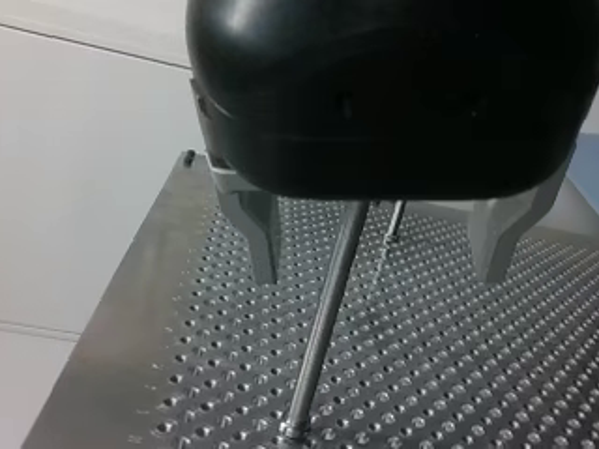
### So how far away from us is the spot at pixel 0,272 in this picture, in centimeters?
131.3 centimeters

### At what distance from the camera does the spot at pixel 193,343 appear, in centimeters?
37.6 centimeters

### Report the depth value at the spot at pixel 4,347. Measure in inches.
52.2 inches

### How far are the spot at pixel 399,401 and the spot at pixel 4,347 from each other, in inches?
47.9 inches

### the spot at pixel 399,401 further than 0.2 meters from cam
yep

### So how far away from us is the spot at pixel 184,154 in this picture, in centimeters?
73.2 centimeters

